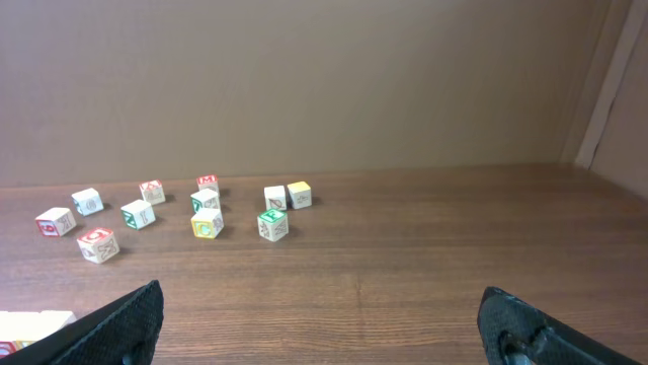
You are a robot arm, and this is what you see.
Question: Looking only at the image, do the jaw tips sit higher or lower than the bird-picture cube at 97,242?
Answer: lower

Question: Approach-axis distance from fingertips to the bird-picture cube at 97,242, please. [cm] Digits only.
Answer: 25.9

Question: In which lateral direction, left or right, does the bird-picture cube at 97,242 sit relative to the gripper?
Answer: left

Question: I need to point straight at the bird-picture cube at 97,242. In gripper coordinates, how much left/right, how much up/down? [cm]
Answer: 27.6 to the left; 16.3 down

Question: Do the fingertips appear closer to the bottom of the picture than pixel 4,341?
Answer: no

